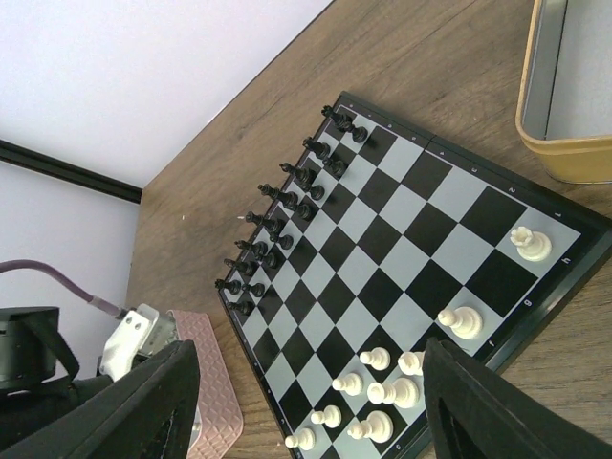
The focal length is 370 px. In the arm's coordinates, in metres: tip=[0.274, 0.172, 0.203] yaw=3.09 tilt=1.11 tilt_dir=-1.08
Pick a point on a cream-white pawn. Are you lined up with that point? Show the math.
Cream-white pawn: pixel (377, 427)
Spot straight below the gripper: (545, 386)
Error right in the picture ≈ -0.101 m
Error up in the picture ≈ -0.025 m
Picture right, in the arm's axes = (cos(yaw), sin(yaw)) = (cos(3.09), sin(3.09)) = (-0.999, 0.052)
Picture up, in the arm's axes = (-sin(yaw), cos(yaw)) = (-0.052, -0.999)
Move = error right · picture right + error up · picture up = -0.101 · (-0.999, 0.052) + (-0.025) · (-0.052, -0.999) = (0.102, 0.020) m
New position = tip + move = (0.274, 0.172) + (0.102, 0.020) = (0.376, 0.192) m
Distance to move = √(0.102² + 0.020²) = 0.104 m
Lined up (within 0.02 m)? 0.104 ≥ 0.02, so no
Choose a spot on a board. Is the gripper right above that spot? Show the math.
Board: pixel (404, 241)
Spot straight below the gripper: (545, 386)
Error right in the picture ≈ -0.068 m
Error up in the picture ≈ 0.105 m
Picture right, in the arm's axes = (cos(yaw), sin(yaw)) = (cos(3.09), sin(3.09)) = (-0.999, 0.052)
Picture up, in the arm's axes = (-sin(yaw), cos(yaw)) = (-0.052, -0.999)
Move = error right · picture right + error up · picture up = -0.068 · (-0.999, 0.052) + 0.105 · (-0.052, -0.999) = (0.062, -0.108) m
New position = tip + move = (0.274, 0.172) + (0.062, -0.108) = (0.336, 0.064) m
Distance to move = √(0.062² + (-0.108)²) = 0.125 m
Lined up (within 0.02 m)? 0.125 ≥ 0.02, so no
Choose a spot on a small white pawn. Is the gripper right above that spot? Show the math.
Small white pawn: pixel (379, 358)
Spot straight below the gripper: (545, 386)
Error right in the picture ≈ -0.096 m
Error up in the picture ≈ 0.020 m
Picture right, in the arm's axes = (cos(yaw), sin(yaw)) = (cos(3.09), sin(3.09)) = (-0.999, 0.052)
Picture up, in the arm's axes = (-sin(yaw), cos(yaw)) = (-0.052, -0.999)
Move = error right · picture right + error up · picture up = -0.096 · (-0.999, 0.052) + 0.020 · (-0.052, -0.999) = (0.095, -0.025) m
New position = tip + move = (0.274, 0.172) + (0.095, -0.025) = (0.369, 0.147) m
Distance to move = √(0.095² + (-0.025)²) = 0.098 m
Lined up (within 0.02 m)? 0.098 ≥ 0.02, so no
